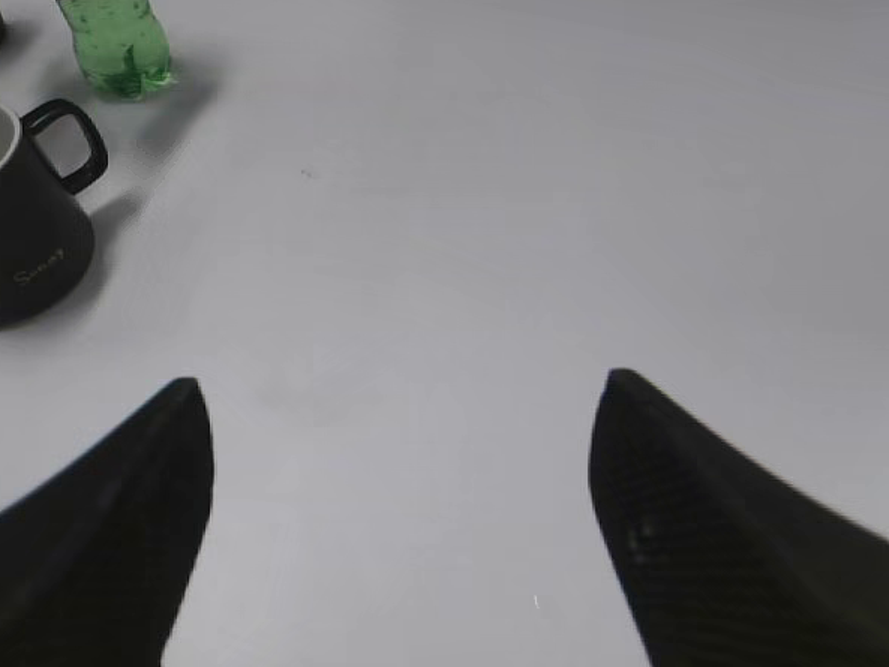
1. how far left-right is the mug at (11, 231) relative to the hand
Maybe 182 mm to the left.
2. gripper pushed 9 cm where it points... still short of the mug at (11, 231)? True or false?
True.
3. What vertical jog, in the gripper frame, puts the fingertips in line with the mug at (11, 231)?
Move the gripper 51 mm down.
